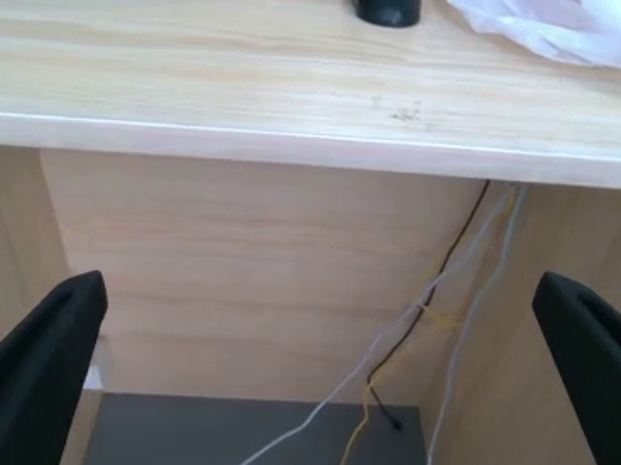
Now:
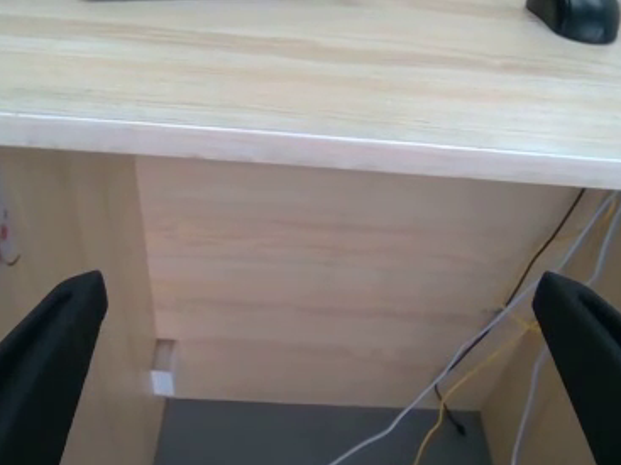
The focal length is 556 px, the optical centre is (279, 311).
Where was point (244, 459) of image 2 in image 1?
[173, 453]
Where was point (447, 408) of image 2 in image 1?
[381, 403]
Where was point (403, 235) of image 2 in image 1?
[314, 228]
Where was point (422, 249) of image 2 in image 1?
[335, 242]
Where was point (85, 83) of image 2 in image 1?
out of view
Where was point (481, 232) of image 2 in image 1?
[392, 225]
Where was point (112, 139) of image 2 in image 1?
out of view
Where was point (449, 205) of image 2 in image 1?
[355, 197]
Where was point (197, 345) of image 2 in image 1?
[123, 339]
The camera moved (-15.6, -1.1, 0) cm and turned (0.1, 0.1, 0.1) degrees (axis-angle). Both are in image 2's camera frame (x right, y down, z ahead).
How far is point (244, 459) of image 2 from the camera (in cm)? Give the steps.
In image 1: (173, 453)
Lens distortion: small
Without the rotation = (173, 453) rotated by (-0.1, -0.1, -0.1) degrees = (172, 454)
Disparity in x = 172 − 244 = -72 px
Pixels from centre = 172 − 279 = -107 px
Depth = (focal length × move right − pixels from centre × move ahead) / disparity = (556 × (-15.6) − (-107) × 0) / (-72) = (-8673.6 − 0) / (-72) = -8673.6 / (-72) = 120.5 cm
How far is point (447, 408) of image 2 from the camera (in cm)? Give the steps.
In image 1: (381, 403)
Lens distortion: small
Without the rotation = (381, 403) rotated by (-0.1, -0.1, -0.1) degrees = (380, 404)
Disparity in x = 380 − 447 = -67 px
Pixels from centre = 380 − 279 = 101 px
Depth = (focal length × move right − pixels from centre × move ahead) / disparity = (556 × (-15.6) − 101 × 0) / (-67) = (-8673.6 − 0) / (-67) = -8673.6 / (-67) = 129.5 cm
